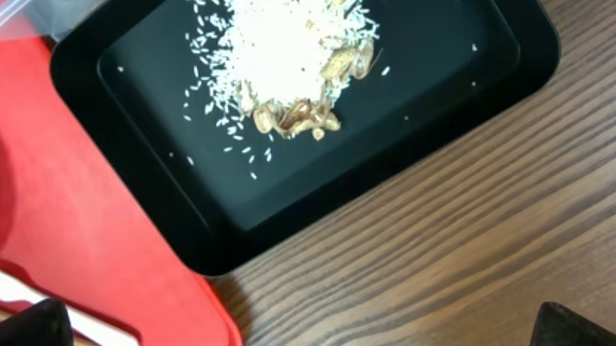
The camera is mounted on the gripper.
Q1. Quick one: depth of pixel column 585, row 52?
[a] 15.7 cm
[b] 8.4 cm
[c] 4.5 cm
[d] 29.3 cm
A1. [d] 29.3 cm

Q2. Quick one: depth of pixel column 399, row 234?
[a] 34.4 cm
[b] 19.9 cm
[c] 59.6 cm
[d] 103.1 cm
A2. [a] 34.4 cm

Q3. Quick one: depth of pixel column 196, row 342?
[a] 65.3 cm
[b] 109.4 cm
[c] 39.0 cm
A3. [c] 39.0 cm

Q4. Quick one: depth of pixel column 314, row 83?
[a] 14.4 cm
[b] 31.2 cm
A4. [b] 31.2 cm

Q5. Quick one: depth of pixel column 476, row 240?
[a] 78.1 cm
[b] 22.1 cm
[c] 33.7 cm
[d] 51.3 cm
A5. [c] 33.7 cm

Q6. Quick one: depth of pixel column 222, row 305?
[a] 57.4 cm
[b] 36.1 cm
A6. [b] 36.1 cm

